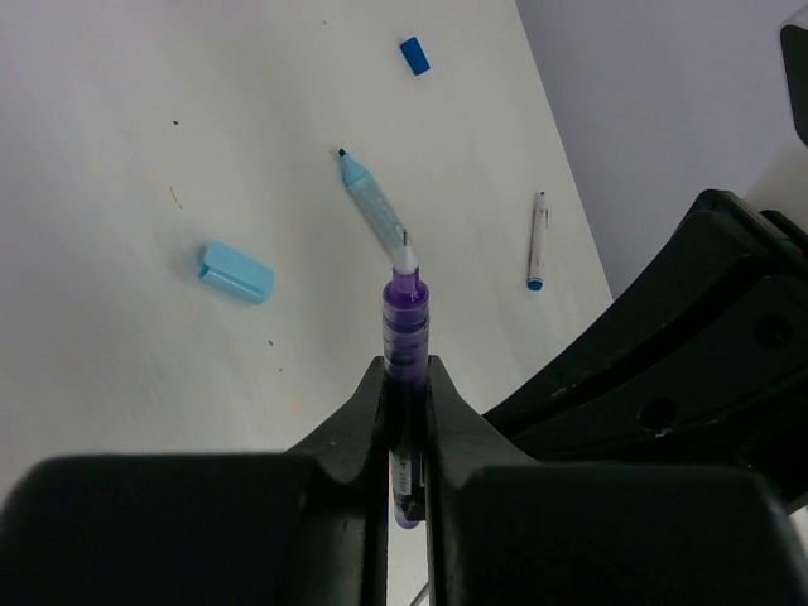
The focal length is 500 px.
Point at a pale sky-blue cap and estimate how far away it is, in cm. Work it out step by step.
Location: (235, 272)
Edges: (199, 256), (272, 292)
Size in the image = sqrt((272 - 199)**2 + (292 - 256)**2) = 81 px
Physical size ~ 4.5 cm
Distance from the camera = focal length * physical size / size in the image = 500 * 4.5 / 81 = 27.8 cm
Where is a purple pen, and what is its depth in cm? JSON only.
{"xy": [404, 316], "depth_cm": 10.1}
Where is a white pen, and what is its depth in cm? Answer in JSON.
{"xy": [537, 240], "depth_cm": 57.2}
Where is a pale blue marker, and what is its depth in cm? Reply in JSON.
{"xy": [370, 207], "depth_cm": 37.4}
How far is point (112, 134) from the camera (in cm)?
25.3
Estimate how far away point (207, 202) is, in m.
0.285
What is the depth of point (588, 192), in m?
0.769
